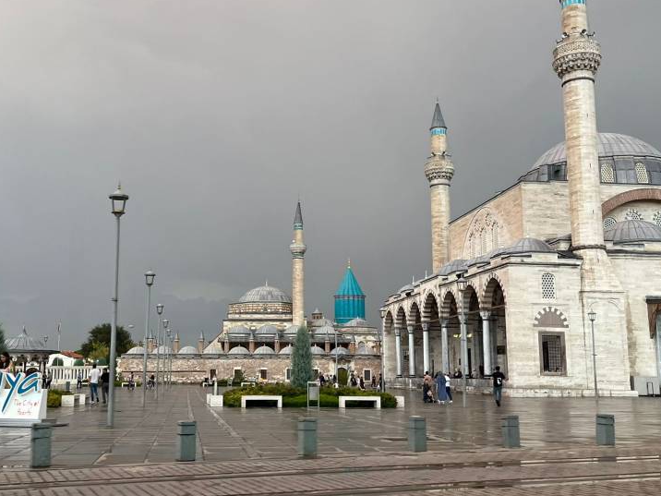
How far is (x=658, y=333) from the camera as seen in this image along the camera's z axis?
137 ft

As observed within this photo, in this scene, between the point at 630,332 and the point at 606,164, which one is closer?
the point at 630,332

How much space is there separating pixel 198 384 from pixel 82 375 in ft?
68.2

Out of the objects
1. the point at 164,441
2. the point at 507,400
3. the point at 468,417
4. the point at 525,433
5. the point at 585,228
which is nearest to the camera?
the point at 164,441

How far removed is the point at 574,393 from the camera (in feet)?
123

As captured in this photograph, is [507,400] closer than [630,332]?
Yes

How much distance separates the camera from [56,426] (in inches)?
623

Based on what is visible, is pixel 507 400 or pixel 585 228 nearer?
pixel 507 400

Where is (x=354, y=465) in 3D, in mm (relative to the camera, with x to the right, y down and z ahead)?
(347, 3313, 10141)

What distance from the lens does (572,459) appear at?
37.5 feet

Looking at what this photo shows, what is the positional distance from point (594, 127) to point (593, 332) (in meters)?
12.2

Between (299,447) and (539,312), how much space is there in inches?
1173

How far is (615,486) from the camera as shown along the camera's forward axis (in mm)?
8877

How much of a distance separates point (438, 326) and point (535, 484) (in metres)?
47.7

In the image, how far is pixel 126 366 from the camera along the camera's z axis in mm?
68283

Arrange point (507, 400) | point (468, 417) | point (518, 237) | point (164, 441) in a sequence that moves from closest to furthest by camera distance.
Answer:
1. point (164, 441)
2. point (468, 417)
3. point (507, 400)
4. point (518, 237)

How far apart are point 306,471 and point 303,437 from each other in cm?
145

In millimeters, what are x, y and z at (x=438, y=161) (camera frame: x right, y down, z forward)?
(8854, -7212, 56589)

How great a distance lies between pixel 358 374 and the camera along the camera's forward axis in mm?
72897

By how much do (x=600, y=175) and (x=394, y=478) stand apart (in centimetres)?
4837

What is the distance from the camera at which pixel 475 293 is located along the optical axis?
1817 inches

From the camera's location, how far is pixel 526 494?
8.16 metres

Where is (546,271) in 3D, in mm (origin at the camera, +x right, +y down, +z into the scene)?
(12137, 1320, 38901)
